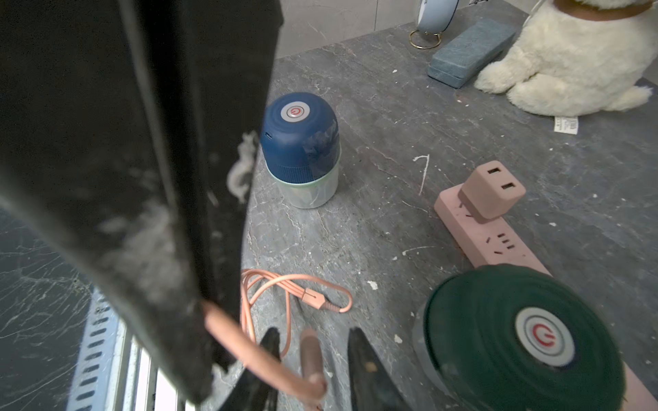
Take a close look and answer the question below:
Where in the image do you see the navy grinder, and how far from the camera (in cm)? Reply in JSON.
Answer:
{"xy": [299, 142], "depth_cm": 21.5}

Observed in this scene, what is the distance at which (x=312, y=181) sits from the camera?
0.818 feet

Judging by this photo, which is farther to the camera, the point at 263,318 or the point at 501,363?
the point at 263,318

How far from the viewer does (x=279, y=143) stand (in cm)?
22.0

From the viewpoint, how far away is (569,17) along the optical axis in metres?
0.26

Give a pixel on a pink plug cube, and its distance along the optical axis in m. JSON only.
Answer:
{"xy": [493, 192], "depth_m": 0.209}

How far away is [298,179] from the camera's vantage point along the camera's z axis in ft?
0.80

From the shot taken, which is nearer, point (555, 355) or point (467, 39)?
point (555, 355)

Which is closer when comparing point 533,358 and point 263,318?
point 533,358

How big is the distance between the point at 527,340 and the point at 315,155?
0.19 m

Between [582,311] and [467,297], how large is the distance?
0.05 metres

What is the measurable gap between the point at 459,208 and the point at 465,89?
24.7 cm

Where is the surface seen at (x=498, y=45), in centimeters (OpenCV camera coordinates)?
(30.3, -24.9, 38.4)

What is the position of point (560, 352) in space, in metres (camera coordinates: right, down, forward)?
(0.123, 0.069, 0.116)

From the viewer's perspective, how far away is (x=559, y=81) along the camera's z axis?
295mm

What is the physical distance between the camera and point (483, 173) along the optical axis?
21.7cm

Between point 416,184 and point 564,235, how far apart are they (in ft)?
0.53

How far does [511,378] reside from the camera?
0.374ft

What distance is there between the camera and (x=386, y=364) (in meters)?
0.21
